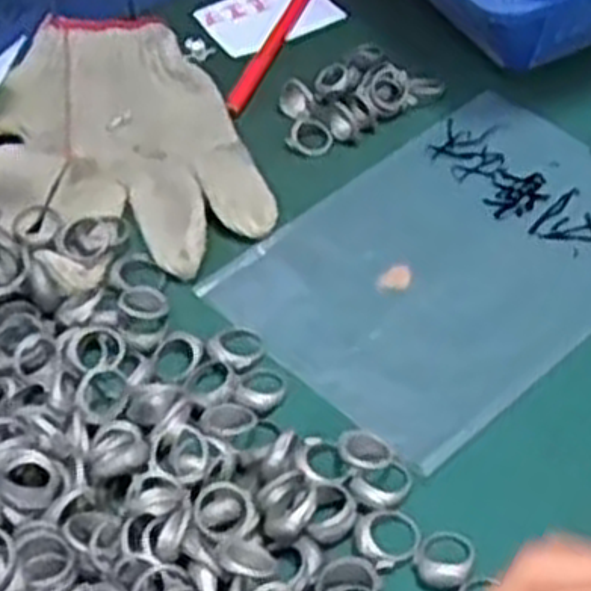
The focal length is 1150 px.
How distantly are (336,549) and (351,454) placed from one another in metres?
0.039

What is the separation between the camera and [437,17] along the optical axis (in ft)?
2.150

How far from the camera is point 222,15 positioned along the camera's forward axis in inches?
27.07

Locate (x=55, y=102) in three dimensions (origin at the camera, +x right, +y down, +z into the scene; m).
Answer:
(-0.124, -0.102, 0.617)

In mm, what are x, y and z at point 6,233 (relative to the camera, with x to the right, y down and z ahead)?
(-131, -29, 550)

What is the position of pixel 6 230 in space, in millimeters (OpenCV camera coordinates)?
(-133, -31, 556)

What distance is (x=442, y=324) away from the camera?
50.8 cm

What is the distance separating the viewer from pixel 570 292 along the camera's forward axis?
0.511 metres

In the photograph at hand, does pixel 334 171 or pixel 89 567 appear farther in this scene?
pixel 334 171

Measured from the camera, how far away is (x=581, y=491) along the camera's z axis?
0.434 m

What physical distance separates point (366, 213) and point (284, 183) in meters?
0.048

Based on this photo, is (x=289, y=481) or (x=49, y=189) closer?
(x=289, y=481)

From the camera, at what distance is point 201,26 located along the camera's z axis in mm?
682

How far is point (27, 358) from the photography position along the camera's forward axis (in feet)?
1.636

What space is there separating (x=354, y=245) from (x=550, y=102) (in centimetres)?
14.0

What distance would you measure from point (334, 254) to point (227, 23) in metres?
0.209

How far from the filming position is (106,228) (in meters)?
0.552

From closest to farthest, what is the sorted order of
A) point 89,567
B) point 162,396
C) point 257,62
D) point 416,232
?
point 89,567, point 162,396, point 416,232, point 257,62

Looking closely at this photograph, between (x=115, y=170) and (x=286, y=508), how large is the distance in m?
0.214

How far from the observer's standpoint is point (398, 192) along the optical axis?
0.559m

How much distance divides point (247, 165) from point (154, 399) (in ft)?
0.480

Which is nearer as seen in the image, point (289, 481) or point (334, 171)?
point (289, 481)

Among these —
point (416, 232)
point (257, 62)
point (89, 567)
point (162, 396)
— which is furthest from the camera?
point (257, 62)
